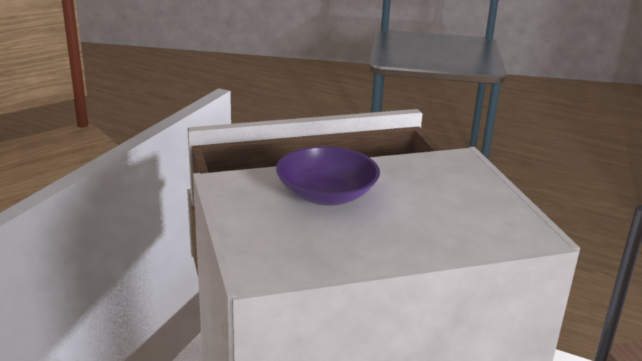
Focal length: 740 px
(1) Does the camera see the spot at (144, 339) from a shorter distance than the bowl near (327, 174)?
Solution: nope
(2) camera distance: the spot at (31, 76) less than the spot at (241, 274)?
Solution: nope
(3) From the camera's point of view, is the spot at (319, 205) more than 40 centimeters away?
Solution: yep
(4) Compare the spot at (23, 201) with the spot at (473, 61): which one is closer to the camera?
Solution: the spot at (23, 201)
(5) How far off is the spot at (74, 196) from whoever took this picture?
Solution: 83.0 centimeters
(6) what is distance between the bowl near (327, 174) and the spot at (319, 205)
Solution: 4.4 centimeters
